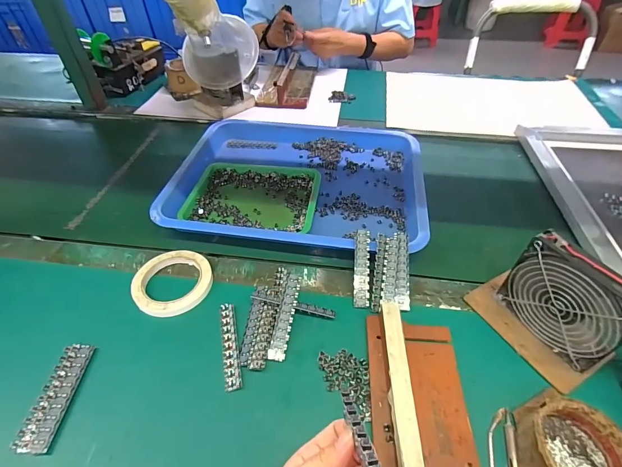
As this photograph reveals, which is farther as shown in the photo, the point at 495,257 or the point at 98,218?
the point at 98,218

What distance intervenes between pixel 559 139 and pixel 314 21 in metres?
0.76

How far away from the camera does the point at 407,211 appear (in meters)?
0.58

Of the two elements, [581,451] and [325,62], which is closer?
[581,451]

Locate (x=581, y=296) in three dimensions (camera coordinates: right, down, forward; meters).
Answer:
(0.276, 0.064, 0.347)

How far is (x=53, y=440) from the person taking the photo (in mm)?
341

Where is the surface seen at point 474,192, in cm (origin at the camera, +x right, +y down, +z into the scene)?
(31.3, -7.8, 65.1)

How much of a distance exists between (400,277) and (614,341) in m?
0.22

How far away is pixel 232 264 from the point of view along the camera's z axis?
1.658 ft

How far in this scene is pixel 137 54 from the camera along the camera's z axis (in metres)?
0.94

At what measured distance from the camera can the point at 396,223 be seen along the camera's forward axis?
22.11 inches

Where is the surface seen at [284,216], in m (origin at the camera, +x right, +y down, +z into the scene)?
(-0.045, -0.028, 0.568)

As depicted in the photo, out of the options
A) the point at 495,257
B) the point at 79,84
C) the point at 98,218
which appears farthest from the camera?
the point at 79,84

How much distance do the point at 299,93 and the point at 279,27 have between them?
0.728ft

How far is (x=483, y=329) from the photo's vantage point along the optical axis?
1.392 ft

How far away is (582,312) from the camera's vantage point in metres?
0.35

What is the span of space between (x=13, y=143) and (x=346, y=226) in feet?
3.54

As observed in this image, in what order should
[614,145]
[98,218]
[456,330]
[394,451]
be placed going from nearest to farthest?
[394,451] → [456,330] → [98,218] → [614,145]

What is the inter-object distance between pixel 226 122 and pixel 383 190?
1.225ft

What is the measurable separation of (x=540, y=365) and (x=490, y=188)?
36.2 cm

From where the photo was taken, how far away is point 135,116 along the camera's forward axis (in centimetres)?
84.2

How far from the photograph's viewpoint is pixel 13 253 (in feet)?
1.74

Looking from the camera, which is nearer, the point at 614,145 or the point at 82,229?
the point at 82,229
